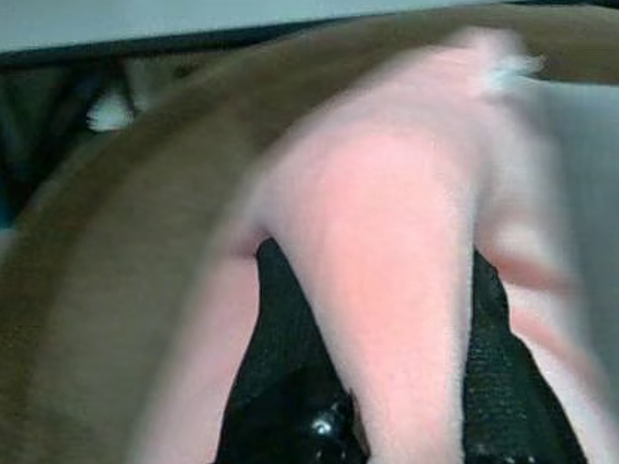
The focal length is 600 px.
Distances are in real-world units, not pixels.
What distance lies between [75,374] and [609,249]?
1.184 feet

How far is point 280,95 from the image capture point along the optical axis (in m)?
0.512

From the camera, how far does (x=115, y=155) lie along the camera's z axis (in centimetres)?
48.8

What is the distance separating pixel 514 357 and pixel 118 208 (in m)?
0.426

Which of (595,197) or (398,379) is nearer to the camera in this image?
(398,379)

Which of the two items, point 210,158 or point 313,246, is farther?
point 210,158

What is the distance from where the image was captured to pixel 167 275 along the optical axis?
45.6 cm

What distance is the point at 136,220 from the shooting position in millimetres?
455

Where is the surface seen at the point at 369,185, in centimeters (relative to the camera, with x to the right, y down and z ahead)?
(0.7, -0.5, 6.8)

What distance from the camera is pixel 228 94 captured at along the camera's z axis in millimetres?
516

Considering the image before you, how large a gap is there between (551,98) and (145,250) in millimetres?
325

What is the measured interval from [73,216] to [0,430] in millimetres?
151

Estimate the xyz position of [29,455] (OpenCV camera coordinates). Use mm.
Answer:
(-173, 138, 386)

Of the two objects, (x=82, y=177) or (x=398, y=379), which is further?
(x=82, y=177)

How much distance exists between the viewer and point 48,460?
1.278 ft

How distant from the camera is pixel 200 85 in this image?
0.531 metres

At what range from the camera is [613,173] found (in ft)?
1.330

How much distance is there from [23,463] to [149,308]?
4.79 inches

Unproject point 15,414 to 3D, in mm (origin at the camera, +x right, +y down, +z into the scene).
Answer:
(-183, 113, 389)

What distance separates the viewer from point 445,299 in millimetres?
62
